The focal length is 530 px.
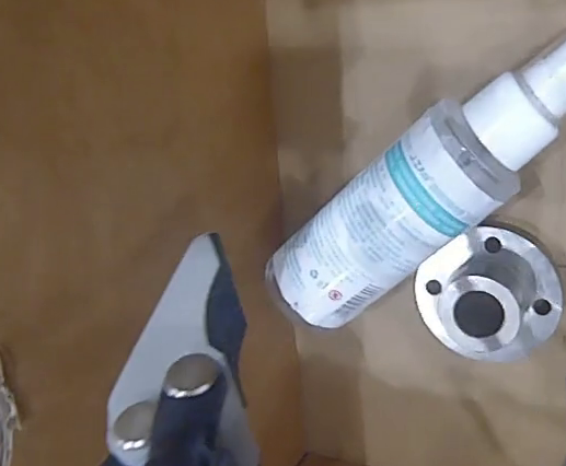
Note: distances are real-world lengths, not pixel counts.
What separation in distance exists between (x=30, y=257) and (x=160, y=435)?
76 millimetres

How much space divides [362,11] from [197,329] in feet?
0.454

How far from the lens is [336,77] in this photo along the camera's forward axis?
20.2 centimetres

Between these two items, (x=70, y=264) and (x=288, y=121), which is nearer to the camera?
(x=70, y=264)

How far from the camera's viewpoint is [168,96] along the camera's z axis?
0.176 m

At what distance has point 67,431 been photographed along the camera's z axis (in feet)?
0.505

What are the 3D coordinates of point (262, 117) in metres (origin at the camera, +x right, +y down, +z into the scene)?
(-0.010, -0.043, 0.213)

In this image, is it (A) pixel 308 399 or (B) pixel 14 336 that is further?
(A) pixel 308 399

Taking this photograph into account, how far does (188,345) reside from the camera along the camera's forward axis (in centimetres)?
10.2

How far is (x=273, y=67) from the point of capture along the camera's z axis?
21.6cm

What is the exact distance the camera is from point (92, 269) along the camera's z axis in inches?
6.23

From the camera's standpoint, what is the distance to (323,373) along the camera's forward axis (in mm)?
240

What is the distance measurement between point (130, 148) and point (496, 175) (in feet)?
0.357

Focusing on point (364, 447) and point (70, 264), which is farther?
point (364, 447)

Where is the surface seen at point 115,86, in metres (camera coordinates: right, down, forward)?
(-0.046, -0.040, 0.161)

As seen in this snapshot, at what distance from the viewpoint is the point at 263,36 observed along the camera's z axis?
21.2 centimetres

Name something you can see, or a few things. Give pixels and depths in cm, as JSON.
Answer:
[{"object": "spray bottle", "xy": [418, 190], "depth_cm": 16.7}, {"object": "metal flange", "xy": [488, 305], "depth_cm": 17.4}]

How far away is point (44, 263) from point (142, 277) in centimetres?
3.0
